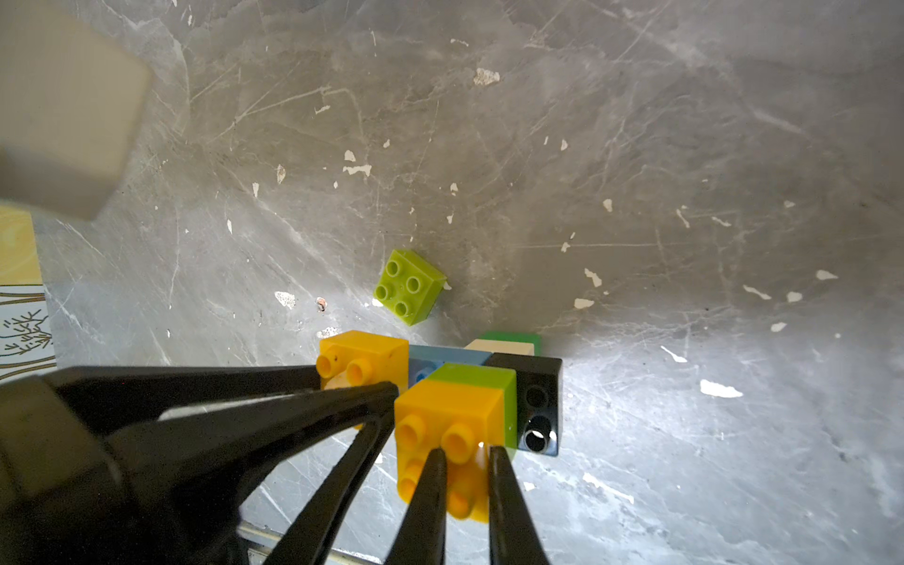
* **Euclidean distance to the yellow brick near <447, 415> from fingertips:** 18 mm
